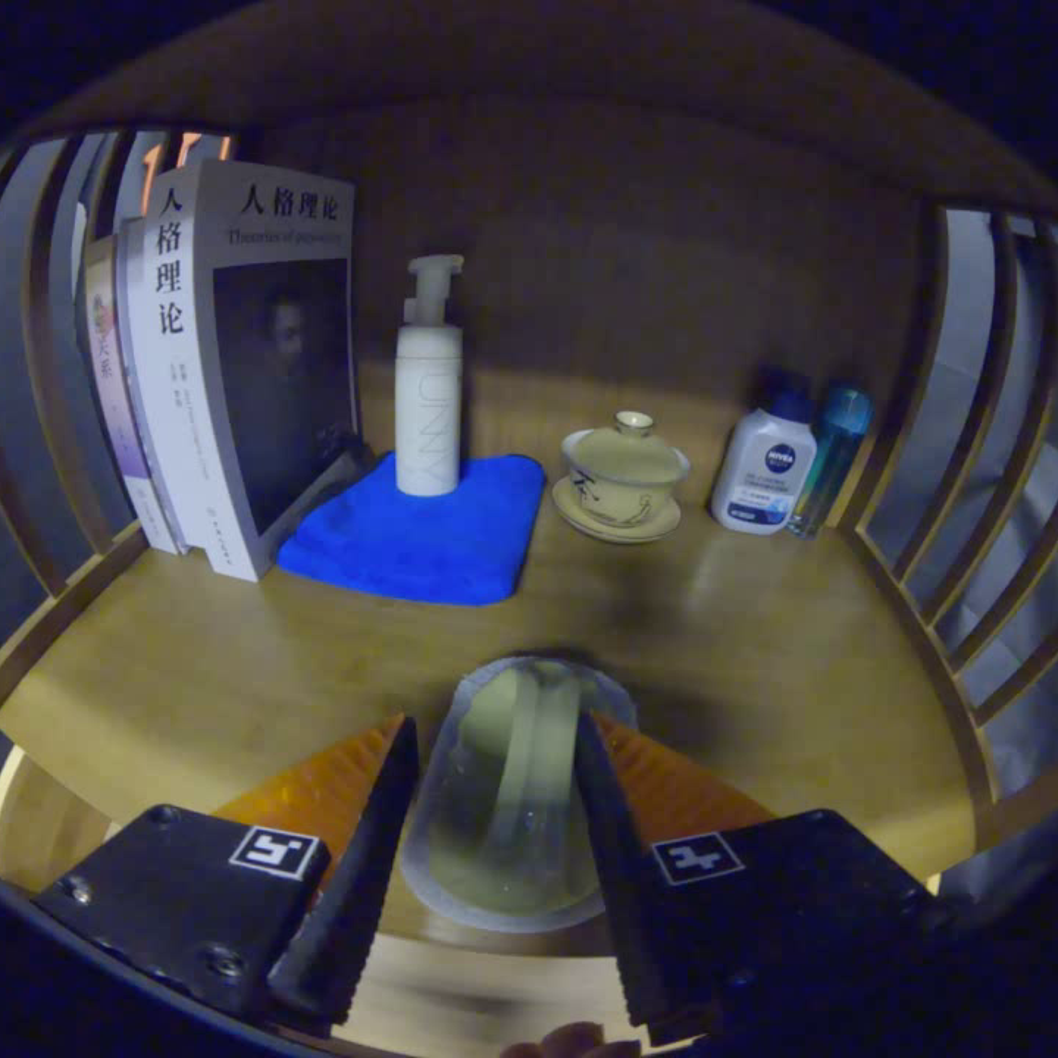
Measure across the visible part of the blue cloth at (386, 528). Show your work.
Real size: about 13.6 cm
Endpoints: (297, 528), (531, 530)
Size in pixels = sqrt((531 - 297)^2 + (530 - 528)^2) = 234 px
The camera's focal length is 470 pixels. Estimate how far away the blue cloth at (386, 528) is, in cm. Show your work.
Depth = focal length * real size / size in pixels = 470 * 13.6 / 234 = 27.3 cm
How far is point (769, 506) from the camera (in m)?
0.31
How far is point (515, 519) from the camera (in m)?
0.28
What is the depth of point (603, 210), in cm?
22.9
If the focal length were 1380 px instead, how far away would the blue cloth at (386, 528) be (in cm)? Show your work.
Depth = focal length * real size / size in pixels = 1380 * 13.6 / 234 = 80.2 cm
